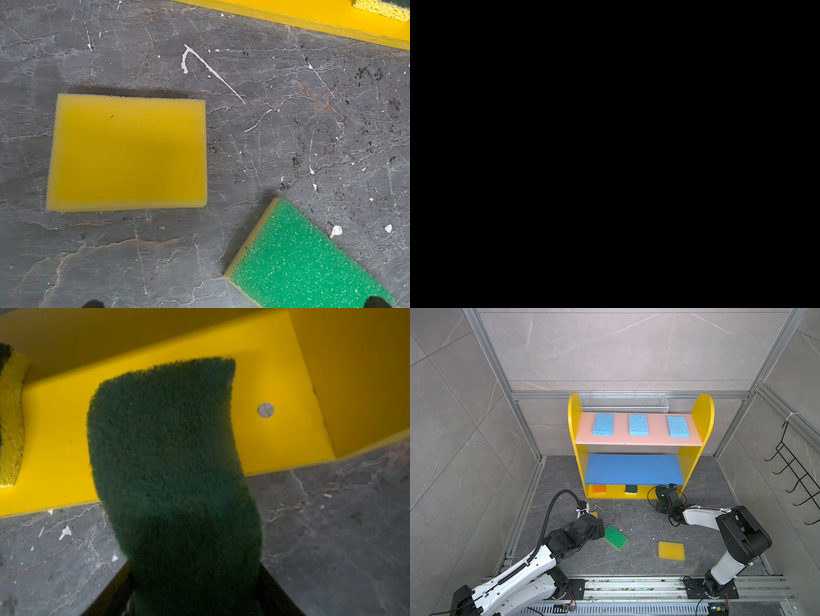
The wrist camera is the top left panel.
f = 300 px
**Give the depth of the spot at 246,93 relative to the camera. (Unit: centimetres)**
I'd say 25.7 centimetres.

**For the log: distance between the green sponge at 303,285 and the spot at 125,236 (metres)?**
It's about 0.132 metres.

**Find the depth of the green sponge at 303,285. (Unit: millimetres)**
Roughly 208 millimetres from the viewpoint.

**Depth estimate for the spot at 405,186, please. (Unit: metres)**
Somewhere near 0.258 metres.

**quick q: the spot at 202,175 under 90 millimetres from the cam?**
No

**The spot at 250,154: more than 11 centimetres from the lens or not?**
Yes

